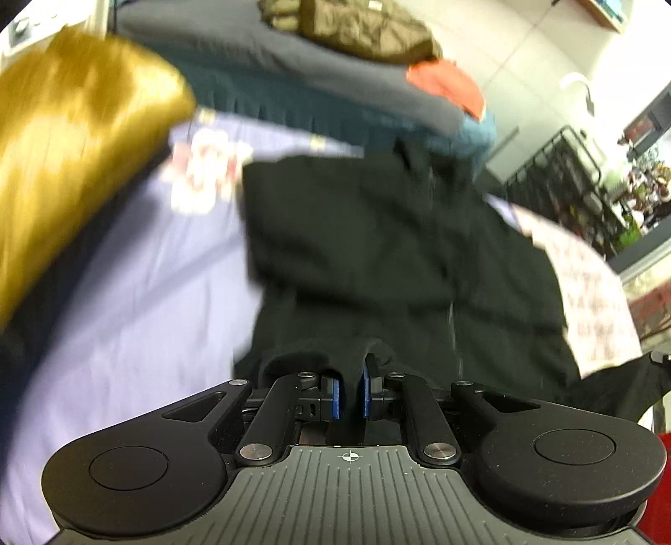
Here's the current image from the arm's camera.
What depth would a depth sensor at the camera report for the point at x=339, y=61?
(1) 755 millimeters
(2) 458 millimeters
1
Say the depth of the lavender sheet at pixel x=139, y=293.
(1) 195 millimeters
(2) 449 millimeters
(3) 296 millimeters
3
What distance separates the black jacket at pixel x=378, y=251 from the camera?
(1) 428 millimeters
(2) 888 millimeters
1
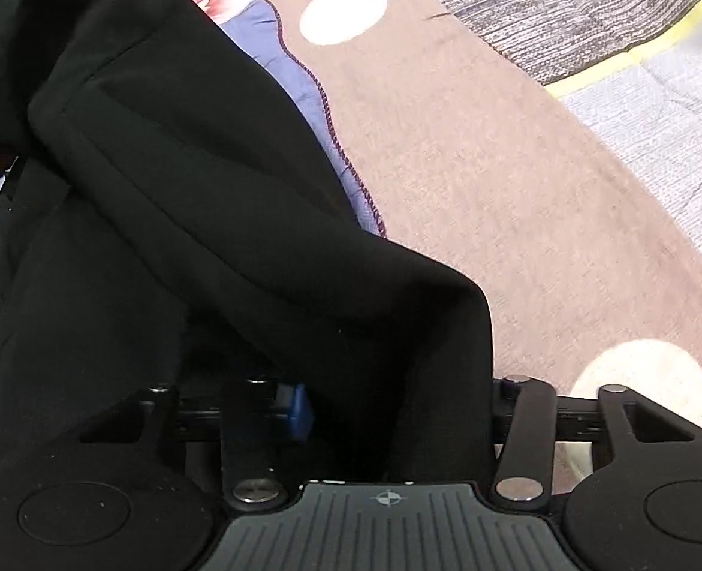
What depth would a depth sensor at the camera report for the patchwork bedspread at pixel x=492, y=175?
(1) 205 millimeters
(2) 411 millimeters
1
Say the depth of the point at x=449, y=232.
(1) 127 millimeters
(2) 203 millimeters
2
What distance separates the point at x=555, y=194 from the camera?
(1) 191 millimeters
(2) 106 millimeters
1
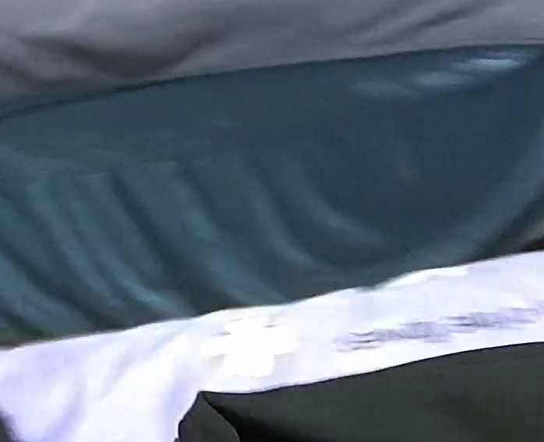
What depth would a depth sensor at the camera report for the point at x=22, y=60?
(1) 1131 millimeters
(2) 611 millimeters
(3) 2092 millimeters
2
Say the depth of the lilac sheet at pixel x=110, y=381.
(1) 151 millimeters
(2) 89 millimeters
(3) 257 millimeters
3
What distance separates the point at x=8, y=263 from the camera?
(1) 149 millimeters
(2) 476 millimeters
(3) 851 millimeters
(4) 266 millimeters
3
